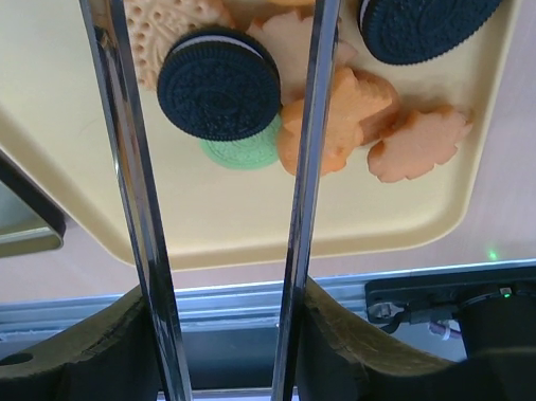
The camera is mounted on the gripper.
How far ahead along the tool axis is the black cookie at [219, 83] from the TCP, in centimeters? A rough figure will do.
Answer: 5 cm
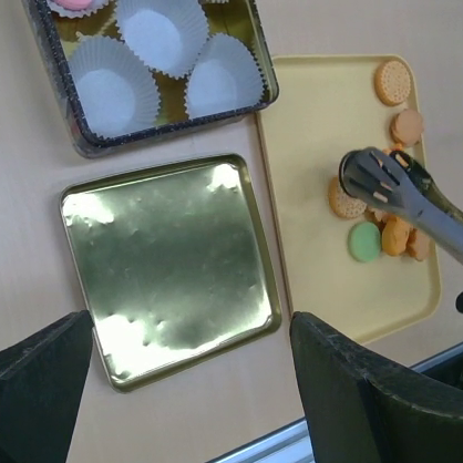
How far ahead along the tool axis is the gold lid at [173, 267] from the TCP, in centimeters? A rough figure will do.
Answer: 16 cm
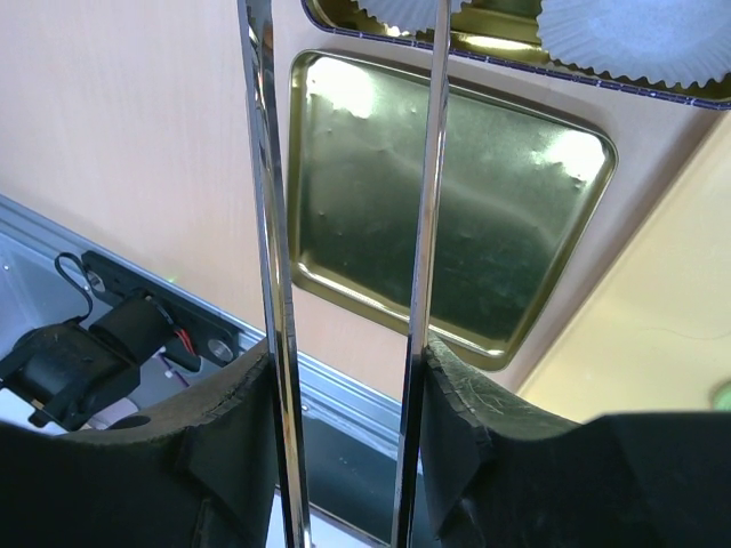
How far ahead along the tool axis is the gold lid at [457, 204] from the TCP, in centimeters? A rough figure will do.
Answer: 12 cm
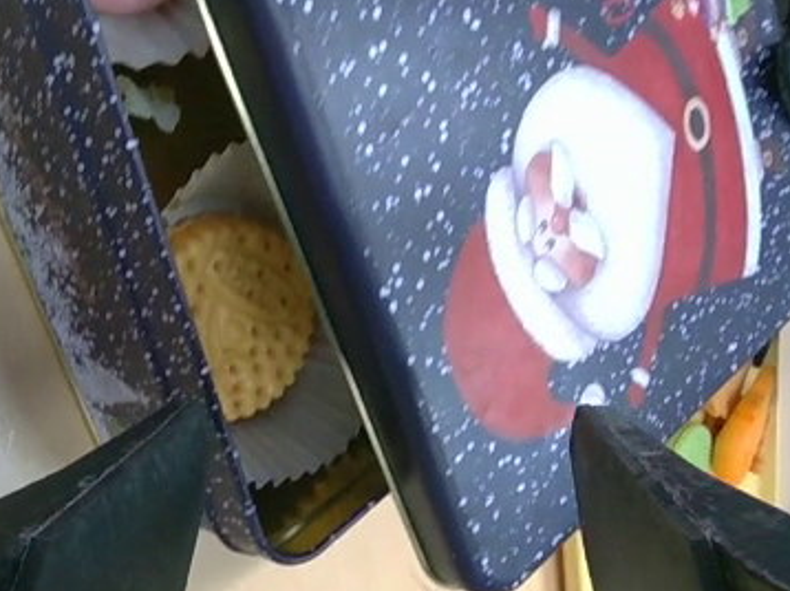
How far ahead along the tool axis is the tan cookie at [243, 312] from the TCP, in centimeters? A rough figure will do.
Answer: 4 cm
